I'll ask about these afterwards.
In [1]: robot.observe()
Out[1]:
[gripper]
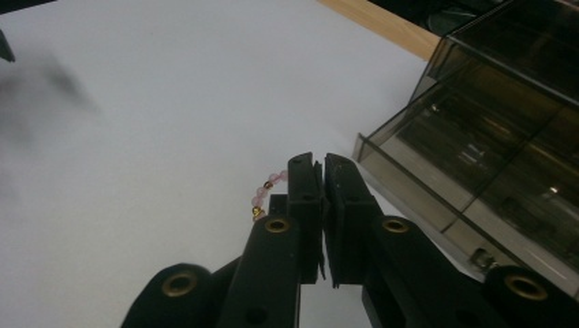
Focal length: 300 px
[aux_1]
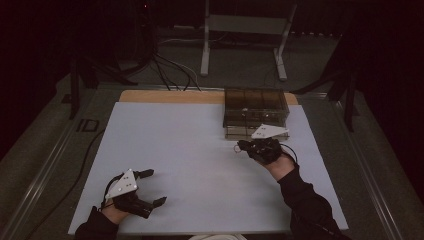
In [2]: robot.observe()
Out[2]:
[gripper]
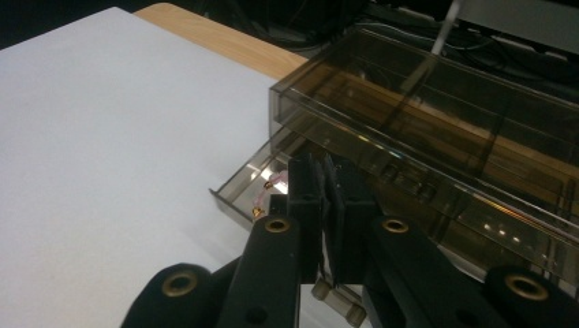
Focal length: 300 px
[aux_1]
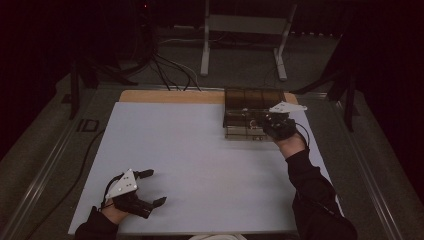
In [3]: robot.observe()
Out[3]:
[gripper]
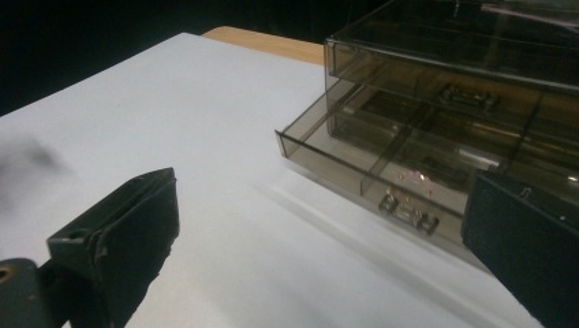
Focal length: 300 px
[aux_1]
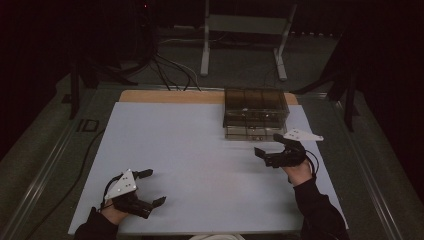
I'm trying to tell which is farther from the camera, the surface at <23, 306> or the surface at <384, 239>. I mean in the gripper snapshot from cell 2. the surface at <23, 306>
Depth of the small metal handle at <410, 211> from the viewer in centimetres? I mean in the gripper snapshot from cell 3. 18.5 cm
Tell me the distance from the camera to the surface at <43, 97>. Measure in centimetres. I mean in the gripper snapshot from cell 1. 29.2 cm
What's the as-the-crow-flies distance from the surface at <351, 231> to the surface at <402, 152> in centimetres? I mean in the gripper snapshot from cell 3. 8.9 cm
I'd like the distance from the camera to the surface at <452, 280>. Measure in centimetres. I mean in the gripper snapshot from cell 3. 19.6 cm
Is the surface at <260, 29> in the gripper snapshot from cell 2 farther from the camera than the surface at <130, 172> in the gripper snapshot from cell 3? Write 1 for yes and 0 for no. 1
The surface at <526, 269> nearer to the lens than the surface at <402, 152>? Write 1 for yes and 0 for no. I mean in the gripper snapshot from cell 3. 1
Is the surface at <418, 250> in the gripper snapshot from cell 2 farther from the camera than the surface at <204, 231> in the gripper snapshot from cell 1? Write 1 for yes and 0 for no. 0
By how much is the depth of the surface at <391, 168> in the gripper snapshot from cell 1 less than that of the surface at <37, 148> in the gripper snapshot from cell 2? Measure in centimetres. 11.4 cm
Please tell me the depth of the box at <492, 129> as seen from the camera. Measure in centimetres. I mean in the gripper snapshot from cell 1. 20.6 cm
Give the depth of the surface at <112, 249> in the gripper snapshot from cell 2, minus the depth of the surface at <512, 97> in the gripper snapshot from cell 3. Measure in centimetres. 6.8 cm
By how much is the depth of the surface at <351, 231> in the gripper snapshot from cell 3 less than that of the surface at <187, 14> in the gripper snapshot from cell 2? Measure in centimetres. 31.7 cm
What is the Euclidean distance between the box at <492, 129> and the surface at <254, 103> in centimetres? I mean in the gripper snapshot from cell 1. 20.4 cm
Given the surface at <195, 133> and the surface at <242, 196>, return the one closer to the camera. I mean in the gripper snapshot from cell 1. the surface at <242, 196>
